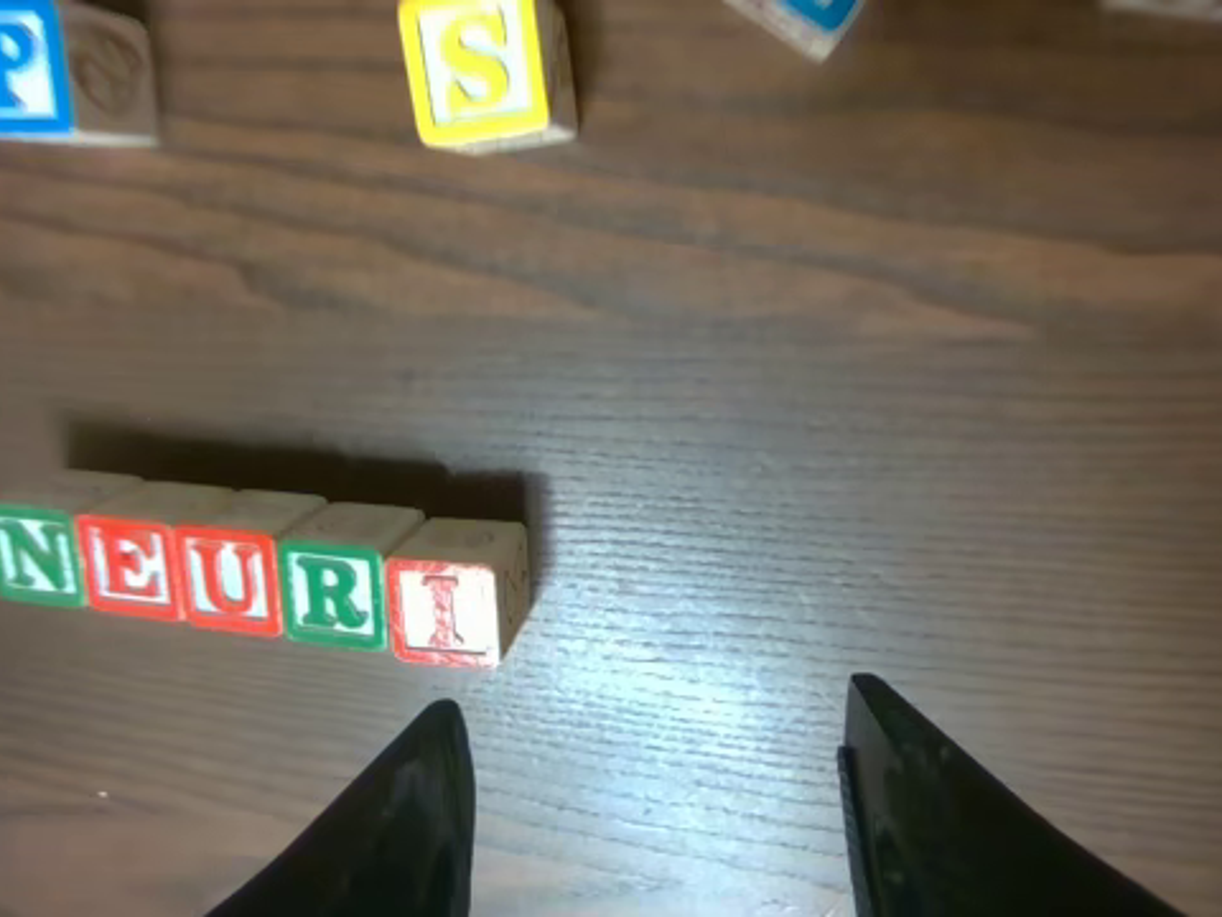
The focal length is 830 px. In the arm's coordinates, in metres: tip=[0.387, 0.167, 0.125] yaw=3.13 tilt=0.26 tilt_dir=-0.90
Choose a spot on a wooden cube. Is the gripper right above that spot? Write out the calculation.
Wooden cube: at (454, 574)
Going straight down, the gripper lands at: (715, 474)
Gap right in the picture ~ -0.064 m
Gap up in the picture ~ -0.022 m
Picture right, in the arm's axes = (cos(yaw), sin(yaw)) = (cos(3.13), sin(3.13)) = (-1.000, 0.012)
Picture up, in the arm's axes = (-sin(yaw), cos(yaw)) = (-0.012, -1.000)
Move = gap right * picture right + gap up * picture up = -0.064 * (-1.000, 0.012) + (-0.022) * (-0.012, -1.000) = (0.064, 0.021) m
Goal = tip + move = (0.387, 0.167) + (0.064, 0.021) = (0.451, 0.188) m
Length of the move = sqrt(0.064**2 + 0.021**2) = 0.067 m
Lined up (within 0.02 m)? 0.067 >= 0.02, so no
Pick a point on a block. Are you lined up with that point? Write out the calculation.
Block: at (482, 47)
Going straight down, the gripper lands at: (715, 474)
Gap right in the picture ~ -0.049 m
Gap up in the picture ~ 0.099 m
Picture right, in the arm's axes = (cos(yaw), sin(yaw)) = (cos(3.13), sin(3.13)) = (-1.000, 0.012)
Picture up, in the arm's axes = (-sin(yaw), cos(yaw)) = (-0.012, -1.000)
Move = gap right * picture right + gap up * picture up = -0.049 * (-1.000, 0.012) + 0.099 * (-0.012, -1.000) = (0.048, -0.100) m
Goal = tip + move = (0.387, 0.167) + (0.048, -0.100) = (0.435, 0.067) m
Length of the move = sqrt(0.048**2 + (-0.100)**2) = 0.111 m
Lined up (within 0.02 m)? 0.111 >= 0.02, so no
